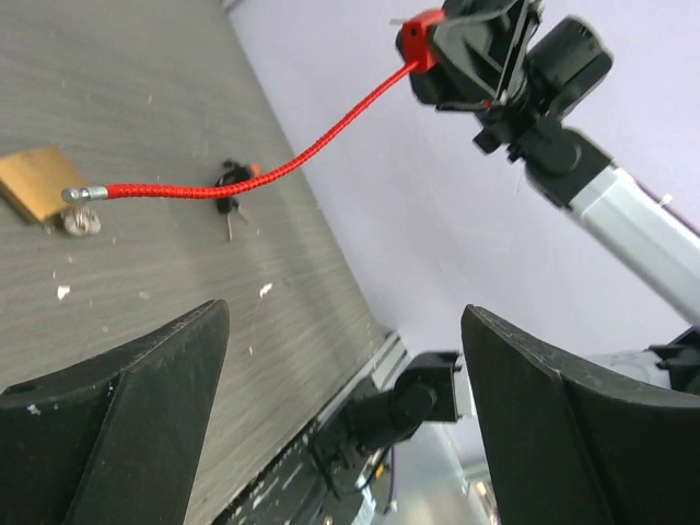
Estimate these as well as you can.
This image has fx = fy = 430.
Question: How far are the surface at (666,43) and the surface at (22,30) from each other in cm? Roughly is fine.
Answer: 80 centimetres.

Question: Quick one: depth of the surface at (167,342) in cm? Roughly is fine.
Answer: 10 centimetres.

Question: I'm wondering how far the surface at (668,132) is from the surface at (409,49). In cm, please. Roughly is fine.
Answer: 55 centimetres.

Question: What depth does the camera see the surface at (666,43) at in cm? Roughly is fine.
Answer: 62 centimetres.

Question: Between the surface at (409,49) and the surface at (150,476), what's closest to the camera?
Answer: The surface at (150,476).

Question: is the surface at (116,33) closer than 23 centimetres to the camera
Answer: Nope.

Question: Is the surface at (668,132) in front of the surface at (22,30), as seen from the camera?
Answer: Nope.

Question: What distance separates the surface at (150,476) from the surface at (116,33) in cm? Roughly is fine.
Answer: 53 centimetres.

